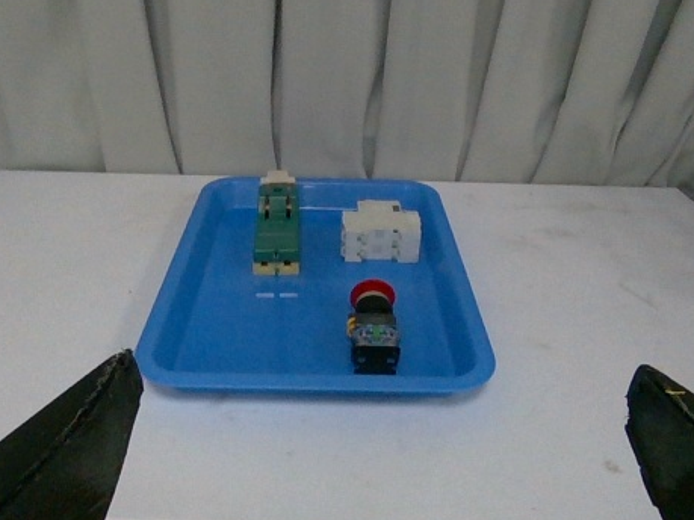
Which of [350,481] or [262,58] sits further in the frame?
[262,58]

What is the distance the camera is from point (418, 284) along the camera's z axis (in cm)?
57.8

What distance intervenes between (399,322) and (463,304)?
5.7 centimetres

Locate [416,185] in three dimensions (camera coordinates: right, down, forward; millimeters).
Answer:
(79, -86, 694)

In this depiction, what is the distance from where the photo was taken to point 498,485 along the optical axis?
1.300 feet

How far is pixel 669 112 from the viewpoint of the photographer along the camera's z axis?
2.291 ft

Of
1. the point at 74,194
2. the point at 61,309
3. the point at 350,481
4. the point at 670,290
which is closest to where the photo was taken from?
the point at 350,481

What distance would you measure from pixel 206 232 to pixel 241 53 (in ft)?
0.662

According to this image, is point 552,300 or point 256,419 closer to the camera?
point 256,419

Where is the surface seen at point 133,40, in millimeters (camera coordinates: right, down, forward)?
(-228, -235, 624)

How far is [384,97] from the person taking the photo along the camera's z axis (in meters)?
0.681

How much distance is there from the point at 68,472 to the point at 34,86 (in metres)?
0.699

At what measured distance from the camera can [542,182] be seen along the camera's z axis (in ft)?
2.498

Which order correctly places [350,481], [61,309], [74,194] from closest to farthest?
1. [350,481]
2. [61,309]
3. [74,194]

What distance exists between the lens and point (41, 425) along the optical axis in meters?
0.078

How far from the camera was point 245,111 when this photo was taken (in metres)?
0.685

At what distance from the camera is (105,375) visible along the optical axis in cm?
8.8

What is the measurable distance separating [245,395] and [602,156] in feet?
1.732

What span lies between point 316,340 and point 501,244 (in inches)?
9.76

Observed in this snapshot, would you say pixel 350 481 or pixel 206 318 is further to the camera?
pixel 206 318

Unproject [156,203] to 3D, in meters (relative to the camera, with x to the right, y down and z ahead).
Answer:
(-0.221, -0.066, 0.687)

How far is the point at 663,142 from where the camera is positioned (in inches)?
28.63

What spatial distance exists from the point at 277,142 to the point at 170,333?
0.321 metres
